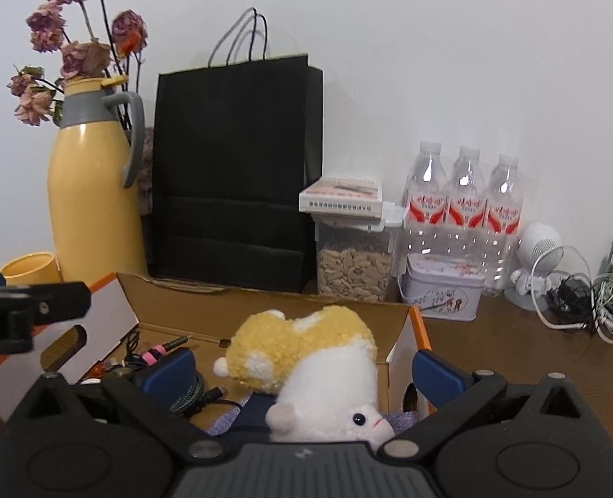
Is the point at 123,284 or is the point at 194,240 the farther one from the camera? -> point at 194,240
The point at 242,198 and the point at 194,240: distance, in centimetres? Number only. -> 10.5
what is the distance from camera to the point at 226,234 minus the distance to the point at 405,328
I need it in centimetres. Number only. -> 18.1
How far does the point at 242,198 lie from the point of view of this shot, in centimetres? Number only. -> 45.4
Looking at this photo, what's the depth of the point at 207,337, in centimetres? Number only. -> 34.1
How far back from the lens is the point at 378,12, in centimetres? Number only. -> 42.4
